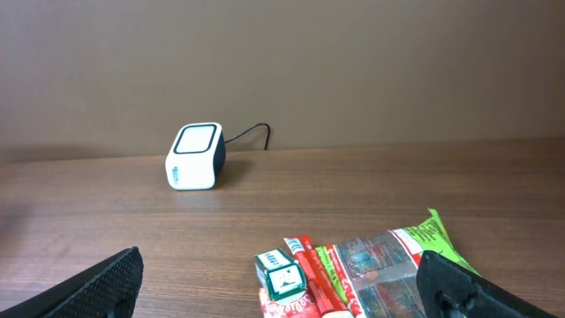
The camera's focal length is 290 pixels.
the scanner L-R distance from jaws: left: 5.8 inches
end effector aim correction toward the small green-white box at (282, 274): right: 0.1 inches; down: 5.6 inches
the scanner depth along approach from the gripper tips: 15.0 inches
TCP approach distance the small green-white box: 5.1 inches
